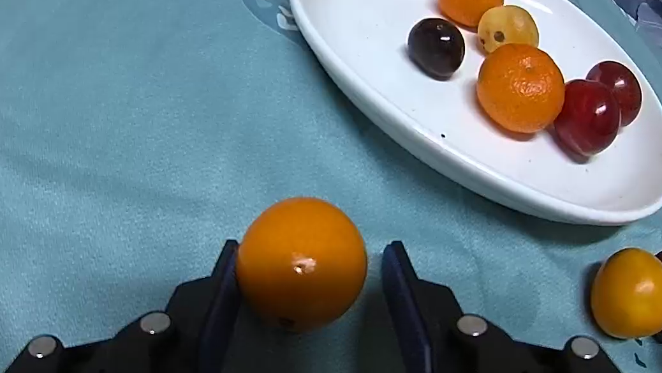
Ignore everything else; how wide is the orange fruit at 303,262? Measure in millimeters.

34 millimeters

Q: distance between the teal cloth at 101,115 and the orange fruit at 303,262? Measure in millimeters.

112 millimeters

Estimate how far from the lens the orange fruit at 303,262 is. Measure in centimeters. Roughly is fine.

9 centimeters

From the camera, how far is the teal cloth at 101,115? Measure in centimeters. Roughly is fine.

15 centimeters

